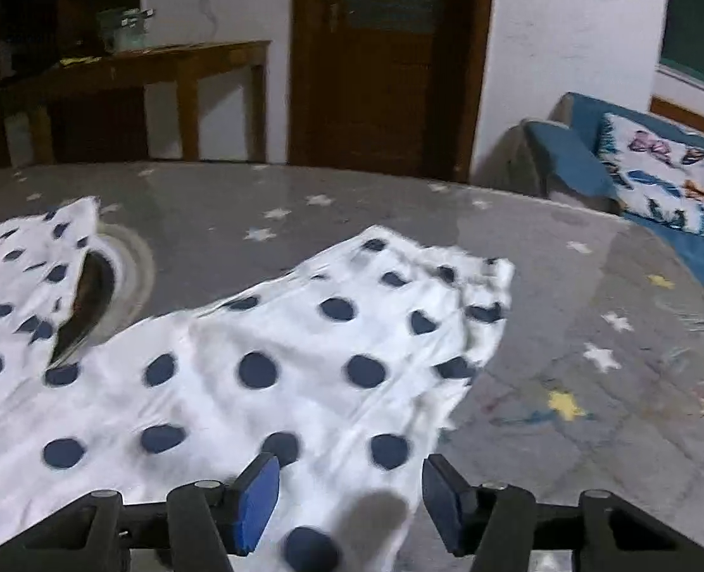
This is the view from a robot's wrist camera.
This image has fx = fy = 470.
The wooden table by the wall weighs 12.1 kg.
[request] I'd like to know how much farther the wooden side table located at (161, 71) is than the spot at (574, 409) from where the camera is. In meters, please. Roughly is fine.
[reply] 1.1 meters
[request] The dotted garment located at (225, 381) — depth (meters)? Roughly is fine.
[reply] 0.2 meters
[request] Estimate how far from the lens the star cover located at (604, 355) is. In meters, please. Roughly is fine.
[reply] 0.3 meters
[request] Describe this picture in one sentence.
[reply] A white garment with dark polka dots lies on a grey star-patterned surface in front of two gripper jaws, with a wooden table, a door and a blue sofa in the background.
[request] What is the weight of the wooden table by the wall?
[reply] The wooden table by the wall weighs 12.1 kg.
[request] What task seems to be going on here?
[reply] Probably handling or folding a garment.
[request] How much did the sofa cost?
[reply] Can't tell from the photo.
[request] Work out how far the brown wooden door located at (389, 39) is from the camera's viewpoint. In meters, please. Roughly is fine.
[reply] 2.1 meters
